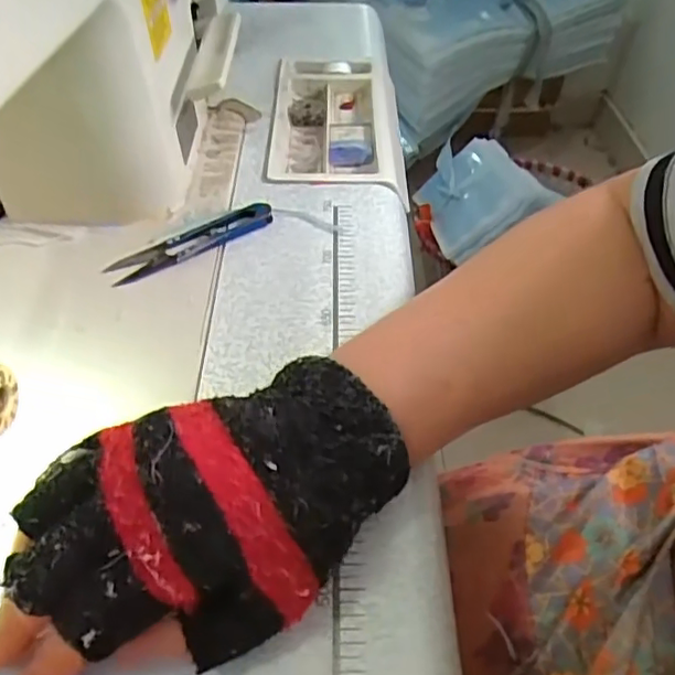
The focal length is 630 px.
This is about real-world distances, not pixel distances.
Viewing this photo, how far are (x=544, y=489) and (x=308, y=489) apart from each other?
28.3 centimetres

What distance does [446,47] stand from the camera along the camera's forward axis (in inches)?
52.79

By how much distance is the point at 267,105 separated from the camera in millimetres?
492

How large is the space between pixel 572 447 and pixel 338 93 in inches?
13.36

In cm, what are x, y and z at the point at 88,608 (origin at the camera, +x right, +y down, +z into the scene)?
(-7.9, 8.5, 19.9)

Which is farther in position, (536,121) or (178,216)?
(536,121)

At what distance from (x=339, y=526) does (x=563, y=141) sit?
1.76 metres

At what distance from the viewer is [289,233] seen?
0.40 m

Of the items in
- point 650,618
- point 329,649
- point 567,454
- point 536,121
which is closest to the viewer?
point 329,649

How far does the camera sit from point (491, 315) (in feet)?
0.96

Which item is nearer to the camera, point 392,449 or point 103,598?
point 103,598

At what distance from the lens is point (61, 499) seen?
220 millimetres

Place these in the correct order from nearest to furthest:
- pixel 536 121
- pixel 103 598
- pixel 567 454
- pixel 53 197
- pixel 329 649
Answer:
pixel 103 598
pixel 329 649
pixel 53 197
pixel 567 454
pixel 536 121

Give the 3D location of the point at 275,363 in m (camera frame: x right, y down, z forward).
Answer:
(-0.033, 0.014, 0.331)

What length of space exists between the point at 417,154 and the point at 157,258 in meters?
1.27

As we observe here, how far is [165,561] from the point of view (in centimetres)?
20.0

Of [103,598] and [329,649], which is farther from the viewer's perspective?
[329,649]

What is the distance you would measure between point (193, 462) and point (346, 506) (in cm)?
5.8

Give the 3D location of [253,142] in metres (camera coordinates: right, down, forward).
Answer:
(-0.063, -0.145, 0.470)

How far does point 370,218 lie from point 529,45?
1.26 metres

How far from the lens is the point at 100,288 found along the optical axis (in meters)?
0.36

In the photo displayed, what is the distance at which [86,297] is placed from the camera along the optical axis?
36.1 cm

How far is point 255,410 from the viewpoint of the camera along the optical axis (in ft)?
0.80
